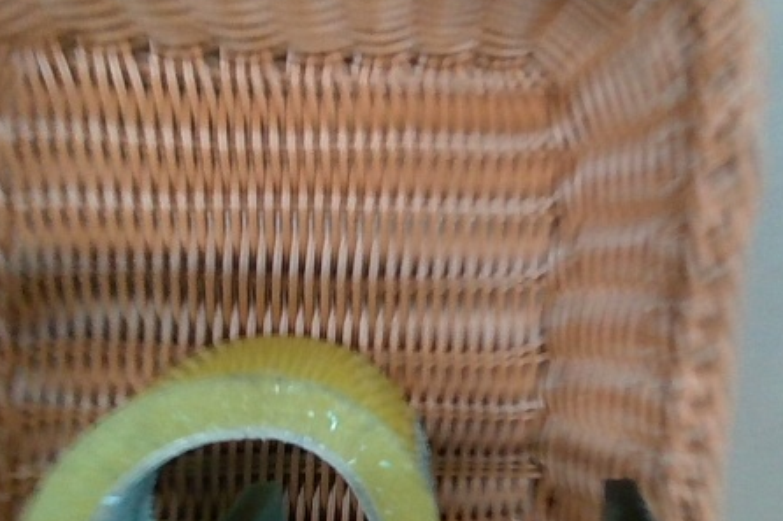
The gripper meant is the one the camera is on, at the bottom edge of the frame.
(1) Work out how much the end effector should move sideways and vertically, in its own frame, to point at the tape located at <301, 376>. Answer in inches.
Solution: left: 1.5 inches, then up: 1.1 inches
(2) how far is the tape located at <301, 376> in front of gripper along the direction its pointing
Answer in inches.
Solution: roughly 0.6 inches
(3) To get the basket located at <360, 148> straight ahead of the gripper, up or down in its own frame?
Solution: up
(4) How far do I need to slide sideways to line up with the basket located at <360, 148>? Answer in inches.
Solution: left: 1.1 inches
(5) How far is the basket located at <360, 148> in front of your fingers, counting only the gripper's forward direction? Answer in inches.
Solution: roughly 2.4 inches
